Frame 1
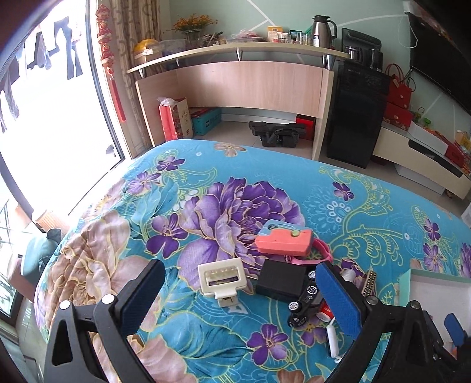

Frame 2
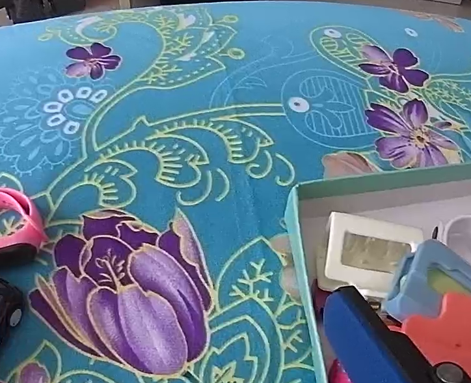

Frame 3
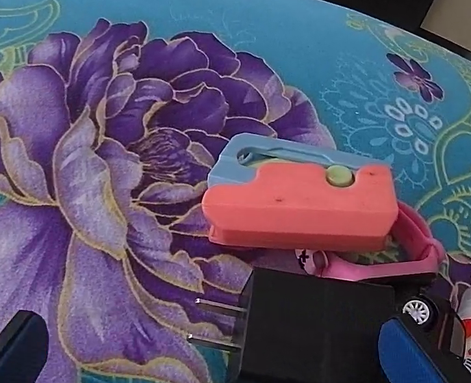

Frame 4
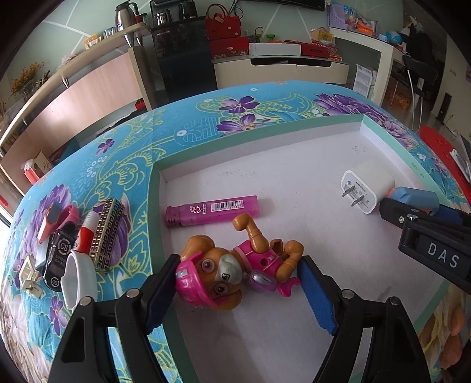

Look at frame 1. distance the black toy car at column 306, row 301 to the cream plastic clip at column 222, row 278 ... 4in
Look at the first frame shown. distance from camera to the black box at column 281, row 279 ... 7in
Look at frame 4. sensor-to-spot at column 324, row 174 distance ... 7in
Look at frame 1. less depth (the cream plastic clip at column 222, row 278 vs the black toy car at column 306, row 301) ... The black toy car
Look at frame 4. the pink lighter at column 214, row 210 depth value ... 6in
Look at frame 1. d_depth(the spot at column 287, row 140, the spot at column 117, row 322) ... 42in
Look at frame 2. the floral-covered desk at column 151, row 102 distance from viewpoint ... 10in
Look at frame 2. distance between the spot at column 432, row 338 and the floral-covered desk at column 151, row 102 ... 9in
